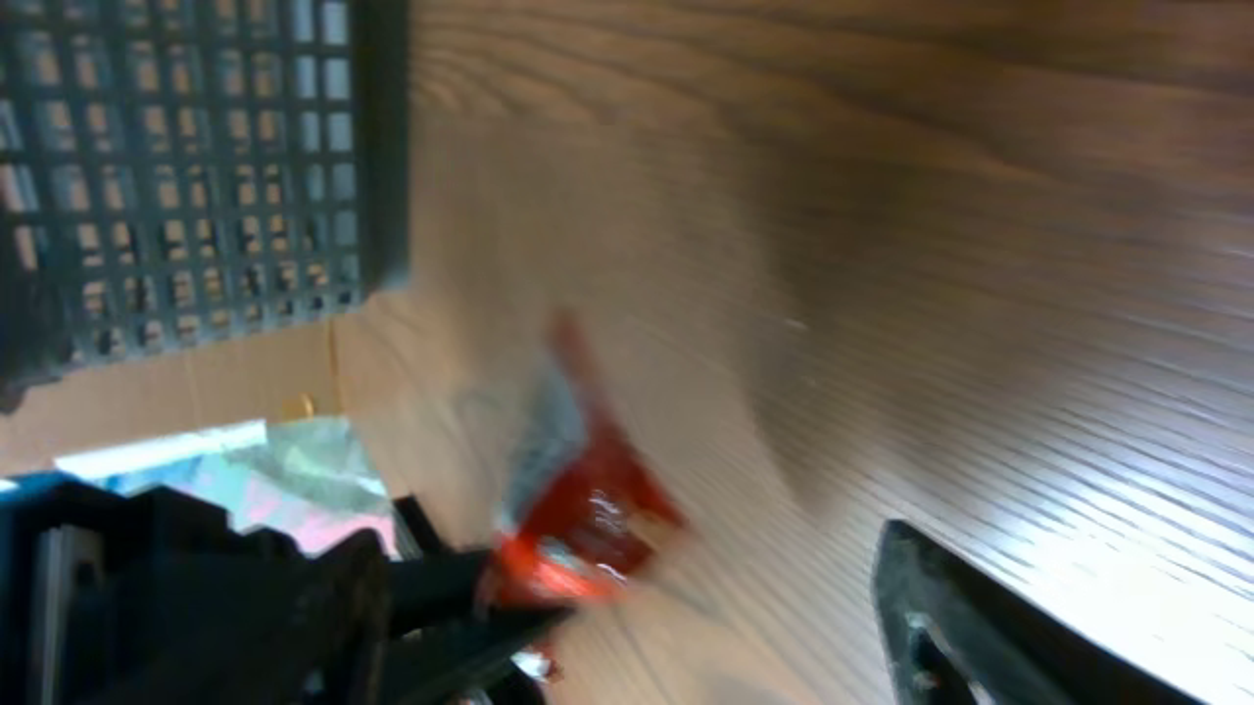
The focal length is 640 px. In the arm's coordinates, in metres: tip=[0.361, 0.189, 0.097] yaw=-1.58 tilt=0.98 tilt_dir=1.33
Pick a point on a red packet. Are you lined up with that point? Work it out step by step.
Red packet: pixel (590, 519)
Going straight down, the gripper lands at: (989, 434)
Gap right in the image ≈ -0.016 m
Gap up in the image ≈ 0.003 m
Image right, in the arm's axes = (cos(yaw), sin(yaw)) = (cos(-1.58), sin(-1.58)) = (-0.009, -1.000)
Image up, in the arm's axes = (-sin(yaw), cos(yaw)) = (1.000, -0.009)
Move = gap right * image right + gap up * image up = -0.016 * (-0.009, -1.000) + 0.003 * (1.000, -0.009) = (0.003, 0.016) m
New position = tip + move = (0.361, 0.189) + (0.003, 0.016) = (0.364, 0.205) m
Distance to move = sqrt(0.003^2 + 0.016^2) = 0.016 m
Lined up (within 0.02 m)? 0.016 < 0.02, so yes
